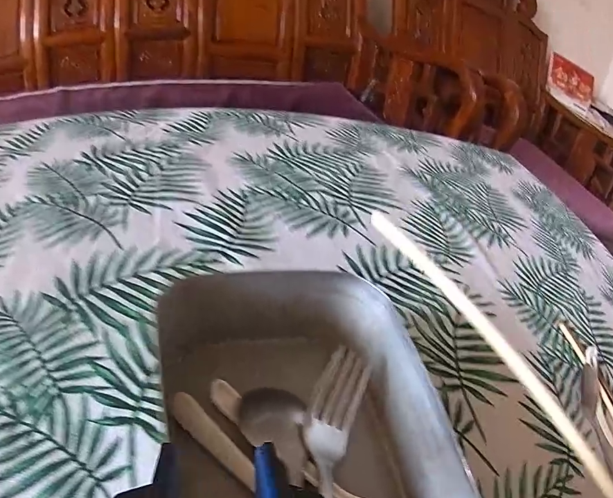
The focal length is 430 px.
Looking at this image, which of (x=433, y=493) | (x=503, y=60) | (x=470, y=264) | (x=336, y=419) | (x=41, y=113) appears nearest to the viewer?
(x=433, y=493)

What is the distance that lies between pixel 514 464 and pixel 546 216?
1.501ft

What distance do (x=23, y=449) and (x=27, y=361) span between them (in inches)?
2.31

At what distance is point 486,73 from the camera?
2.856 feet

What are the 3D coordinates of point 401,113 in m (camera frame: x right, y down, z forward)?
(0.244, -0.344, 1.016)

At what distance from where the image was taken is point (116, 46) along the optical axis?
100.1cm

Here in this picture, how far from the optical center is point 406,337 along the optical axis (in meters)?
0.208

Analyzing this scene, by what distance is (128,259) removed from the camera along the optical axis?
287 mm

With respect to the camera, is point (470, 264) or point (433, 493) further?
point (470, 264)

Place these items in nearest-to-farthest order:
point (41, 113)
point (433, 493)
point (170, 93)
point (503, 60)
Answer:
point (433, 493) < point (41, 113) < point (170, 93) < point (503, 60)

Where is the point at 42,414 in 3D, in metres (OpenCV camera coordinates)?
(-0.136, 0.082, 0.177)

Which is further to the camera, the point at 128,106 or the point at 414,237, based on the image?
the point at 128,106

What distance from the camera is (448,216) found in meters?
0.453

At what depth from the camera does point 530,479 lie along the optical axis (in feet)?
0.710

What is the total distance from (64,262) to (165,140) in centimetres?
22.9

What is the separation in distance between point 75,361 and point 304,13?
47.47 inches

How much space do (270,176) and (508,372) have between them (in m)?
0.283

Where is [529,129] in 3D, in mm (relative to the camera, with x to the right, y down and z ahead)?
(898, -516, 1499)

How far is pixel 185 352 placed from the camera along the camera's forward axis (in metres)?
0.222

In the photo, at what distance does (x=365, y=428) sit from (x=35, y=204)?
0.324 metres

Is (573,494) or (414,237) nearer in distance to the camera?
(573,494)

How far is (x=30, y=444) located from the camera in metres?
0.162

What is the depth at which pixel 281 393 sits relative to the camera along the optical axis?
0.729 ft
